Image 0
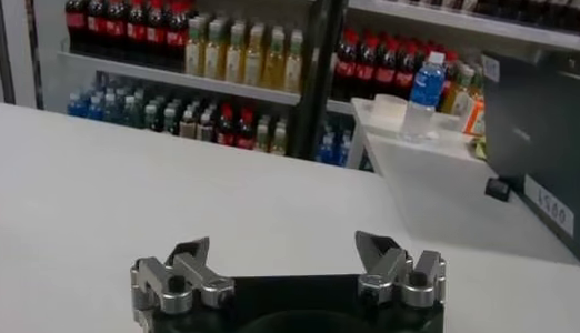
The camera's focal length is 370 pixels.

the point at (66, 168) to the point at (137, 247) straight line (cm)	20.0
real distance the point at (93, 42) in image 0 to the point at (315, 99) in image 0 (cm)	82.5
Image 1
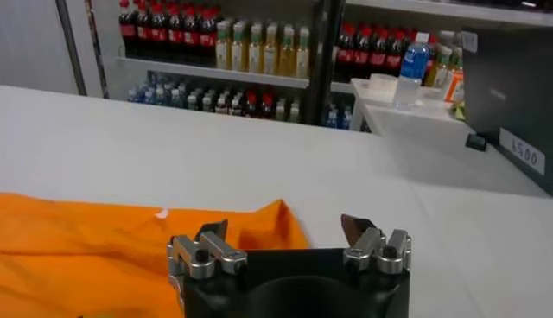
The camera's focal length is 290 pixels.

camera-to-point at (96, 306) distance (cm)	24.1
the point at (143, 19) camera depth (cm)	122.4
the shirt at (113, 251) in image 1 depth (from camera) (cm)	29.1
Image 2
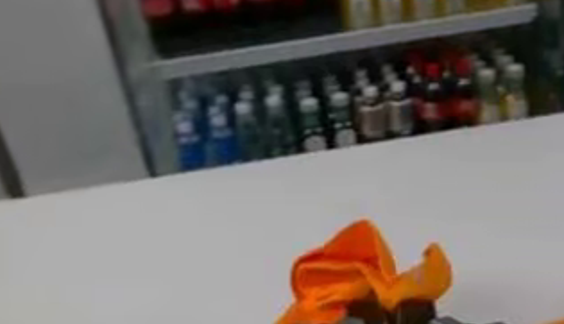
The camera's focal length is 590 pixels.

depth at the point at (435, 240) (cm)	48.3
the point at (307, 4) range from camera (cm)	129.0
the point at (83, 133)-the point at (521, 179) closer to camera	point at (521, 179)
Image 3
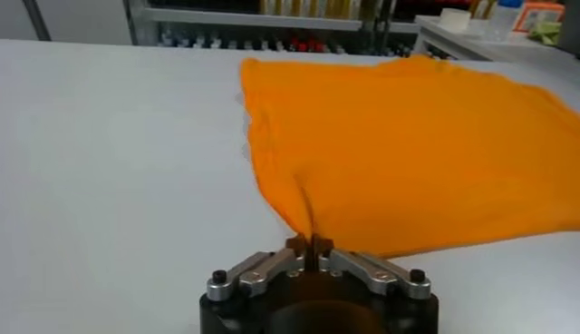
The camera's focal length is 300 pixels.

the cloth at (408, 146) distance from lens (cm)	36.9
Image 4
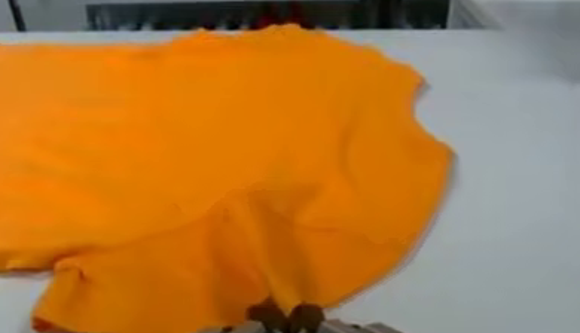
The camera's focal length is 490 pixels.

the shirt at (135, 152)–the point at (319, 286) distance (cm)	20.1
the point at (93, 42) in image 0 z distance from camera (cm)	128.2
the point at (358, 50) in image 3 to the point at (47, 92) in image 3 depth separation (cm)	94.1
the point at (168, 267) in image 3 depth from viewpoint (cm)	21.8
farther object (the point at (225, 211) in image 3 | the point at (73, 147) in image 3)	point at (73, 147) in image 3
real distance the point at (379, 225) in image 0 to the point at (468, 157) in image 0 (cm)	44.3
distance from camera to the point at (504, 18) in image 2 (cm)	127.8
